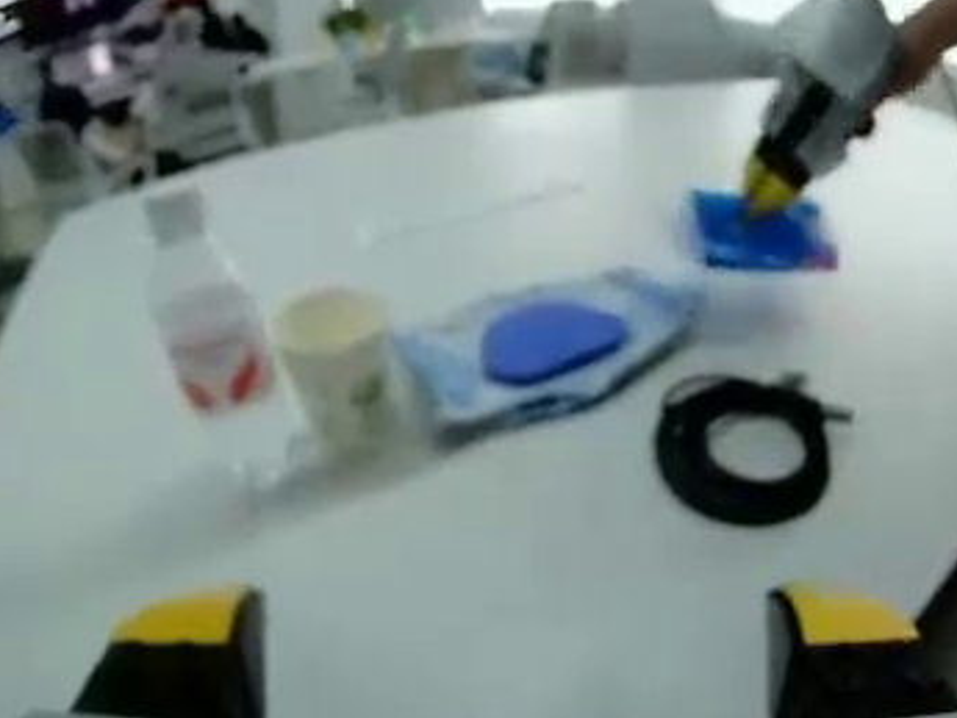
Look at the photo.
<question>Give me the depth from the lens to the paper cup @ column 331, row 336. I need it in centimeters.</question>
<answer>The depth is 30.6 cm.</answer>
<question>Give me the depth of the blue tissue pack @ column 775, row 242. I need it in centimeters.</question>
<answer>The depth is 41.2 cm.</answer>
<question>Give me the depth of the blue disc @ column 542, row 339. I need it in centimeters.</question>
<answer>The depth is 41.1 cm.</answer>
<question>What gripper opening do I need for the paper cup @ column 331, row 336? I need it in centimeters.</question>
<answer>Around 5.5 cm across.</answer>
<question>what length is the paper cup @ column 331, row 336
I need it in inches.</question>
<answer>It's about 3.7 in long.</answer>
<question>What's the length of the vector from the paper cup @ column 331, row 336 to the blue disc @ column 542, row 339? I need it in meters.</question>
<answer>~0.158 m</answer>
